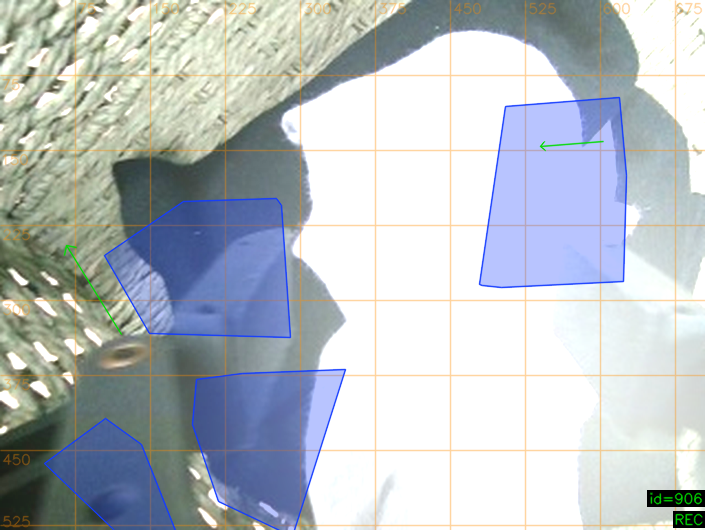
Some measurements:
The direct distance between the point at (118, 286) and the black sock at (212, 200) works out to 4.9 cm.
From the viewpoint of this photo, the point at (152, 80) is 16.7 cm away.
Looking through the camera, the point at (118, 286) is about 17.2 cm away.
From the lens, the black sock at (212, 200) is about 15.4 cm away.
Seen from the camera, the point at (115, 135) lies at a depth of 16.9 cm.
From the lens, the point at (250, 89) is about 16.2 cm away.
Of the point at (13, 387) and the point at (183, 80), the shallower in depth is the point at (13, 387).
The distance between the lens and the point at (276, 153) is 15.2 cm.
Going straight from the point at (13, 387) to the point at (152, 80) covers 10.3 cm.
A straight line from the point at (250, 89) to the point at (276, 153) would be 2.7 cm long.
